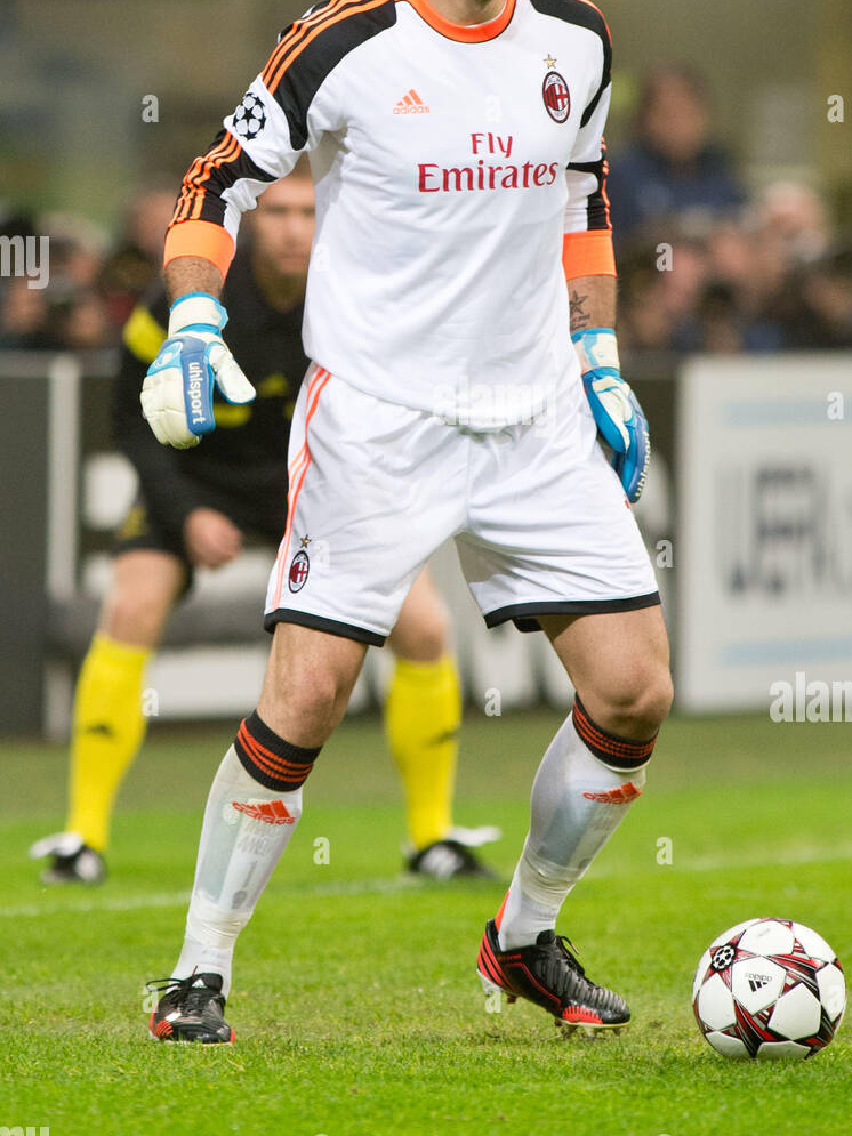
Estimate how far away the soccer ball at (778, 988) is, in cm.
452.7
